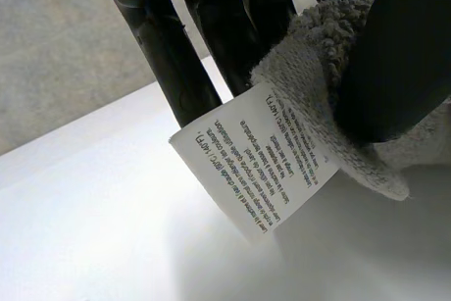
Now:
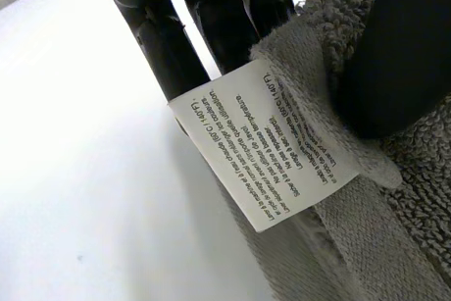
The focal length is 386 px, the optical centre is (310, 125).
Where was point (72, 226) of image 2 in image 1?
[83, 283]
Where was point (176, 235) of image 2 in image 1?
[149, 284]
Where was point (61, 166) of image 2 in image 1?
[80, 247]
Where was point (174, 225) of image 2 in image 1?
[149, 278]
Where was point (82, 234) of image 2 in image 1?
[90, 287]
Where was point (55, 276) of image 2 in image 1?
out of view
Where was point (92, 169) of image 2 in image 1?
[101, 248]
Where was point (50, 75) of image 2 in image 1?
[78, 186]
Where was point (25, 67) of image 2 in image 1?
[59, 180]
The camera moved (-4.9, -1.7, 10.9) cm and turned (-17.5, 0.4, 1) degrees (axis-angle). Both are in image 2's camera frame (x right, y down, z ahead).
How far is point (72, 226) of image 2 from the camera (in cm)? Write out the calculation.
Match in image 1: (83, 283)
Lens distortion: small
Corrected for the turn = (83, 283) rotated by (17.5, -0.4, -1) degrees = (98, 161)
Disparity in y = 161 - 226 = -65 px
Pixels from centre = 161 - 125 = 36 px
Depth = (focal length · move down - pixels from centre · move ahead) / disparity = (386 · (-1.7) - 36 · 10.9) / (-65) = (-656.2 - 392.4) / (-65) = -1048.6 / (-65) = 16.1 cm
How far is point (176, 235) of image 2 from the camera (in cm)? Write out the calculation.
Match in image 1: (149, 284)
Lens distortion: small
Corrected for the turn = (149, 284) rotated by (17.5, -0.4, -1) degrees = (159, 161)
Disparity in y = 161 - 235 = -74 px
Pixels from centre = 161 - 125 = 36 px
Depth = (focal length · move down - pixels from centre · move ahead) / disparity = (386 · (-1.7) - 36 · 10.9) / (-74) = (-656.2 - 392.4) / (-74) = -1048.6 / (-74) = 14.2 cm
